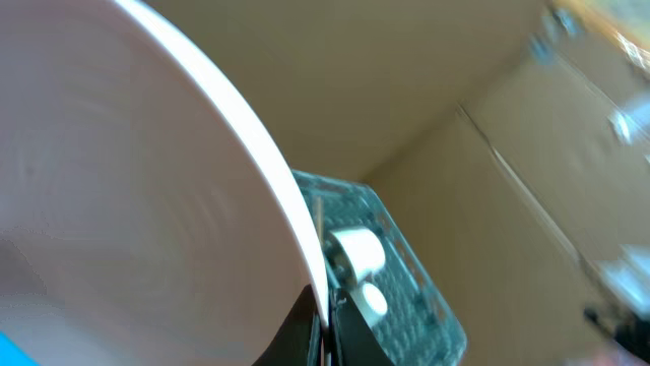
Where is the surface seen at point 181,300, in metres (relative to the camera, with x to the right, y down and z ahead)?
(-0.053, 0.043, 0.120)

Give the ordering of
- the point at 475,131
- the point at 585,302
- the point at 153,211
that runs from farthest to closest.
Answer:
1. the point at 475,131
2. the point at 585,302
3. the point at 153,211

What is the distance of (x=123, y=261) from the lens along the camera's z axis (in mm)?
120

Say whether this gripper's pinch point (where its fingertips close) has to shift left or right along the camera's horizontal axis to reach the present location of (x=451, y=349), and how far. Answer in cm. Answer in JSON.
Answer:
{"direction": "right", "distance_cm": 30.8}

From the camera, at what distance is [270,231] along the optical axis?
3.85 inches

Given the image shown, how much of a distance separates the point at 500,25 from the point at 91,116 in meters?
0.985

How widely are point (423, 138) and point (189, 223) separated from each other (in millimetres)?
1118

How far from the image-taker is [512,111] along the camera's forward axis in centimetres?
99.8

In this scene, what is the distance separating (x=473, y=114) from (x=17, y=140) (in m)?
1.136

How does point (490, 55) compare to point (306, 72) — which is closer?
point (306, 72)

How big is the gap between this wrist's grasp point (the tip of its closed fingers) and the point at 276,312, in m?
0.022

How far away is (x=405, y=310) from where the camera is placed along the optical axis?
2.714 feet

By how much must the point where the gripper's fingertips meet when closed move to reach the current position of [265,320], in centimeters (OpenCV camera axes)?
(-1.9, 1.2, 1.6)

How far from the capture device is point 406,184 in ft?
3.796

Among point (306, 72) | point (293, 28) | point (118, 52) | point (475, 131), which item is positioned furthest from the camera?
point (475, 131)

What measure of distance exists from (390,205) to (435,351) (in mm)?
514

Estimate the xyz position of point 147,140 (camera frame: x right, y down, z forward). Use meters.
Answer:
(-0.055, -0.013, 0.100)

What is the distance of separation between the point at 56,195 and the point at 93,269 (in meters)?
0.030

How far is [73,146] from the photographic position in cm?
10.7

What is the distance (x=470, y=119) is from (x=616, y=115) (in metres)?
0.363

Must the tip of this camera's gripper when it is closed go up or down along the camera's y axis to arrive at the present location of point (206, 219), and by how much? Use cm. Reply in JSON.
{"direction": "up", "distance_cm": 2.2}

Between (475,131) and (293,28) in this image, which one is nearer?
(293,28)

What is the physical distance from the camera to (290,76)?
2.211 ft

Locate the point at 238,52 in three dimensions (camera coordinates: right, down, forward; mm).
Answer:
(-154, -230, 574)

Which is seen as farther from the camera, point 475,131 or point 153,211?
point 475,131

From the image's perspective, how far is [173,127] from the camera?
3.74 inches

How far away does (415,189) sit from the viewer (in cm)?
113.5
